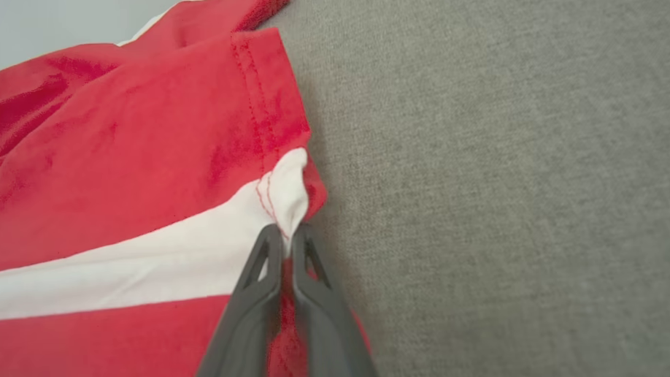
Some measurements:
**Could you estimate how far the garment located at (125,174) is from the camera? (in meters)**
0.147 meters.

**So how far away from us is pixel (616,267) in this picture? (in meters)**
0.094 meters.

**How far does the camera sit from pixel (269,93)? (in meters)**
0.140 meters.

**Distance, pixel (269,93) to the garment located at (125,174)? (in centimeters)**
7.3 centimeters.

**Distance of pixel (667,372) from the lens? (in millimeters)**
81 millimeters.

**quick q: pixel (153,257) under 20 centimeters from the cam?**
Yes.

